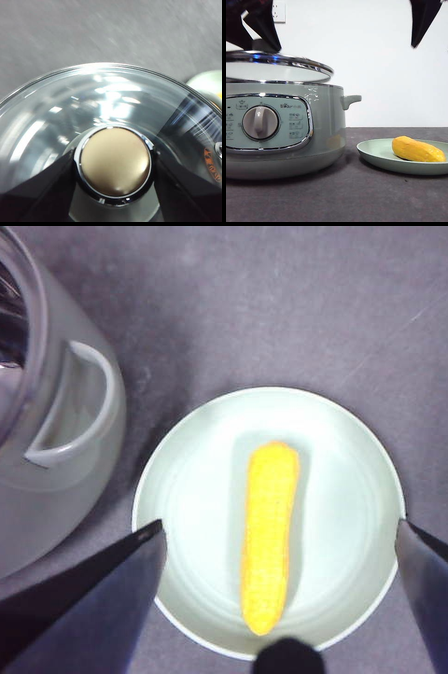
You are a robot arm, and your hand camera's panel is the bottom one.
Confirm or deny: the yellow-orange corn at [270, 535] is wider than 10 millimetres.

Yes.

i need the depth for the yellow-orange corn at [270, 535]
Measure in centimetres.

29.0

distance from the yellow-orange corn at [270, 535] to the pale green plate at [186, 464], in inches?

3.7

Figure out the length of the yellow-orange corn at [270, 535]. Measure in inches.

5.3

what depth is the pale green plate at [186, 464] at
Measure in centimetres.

33.6

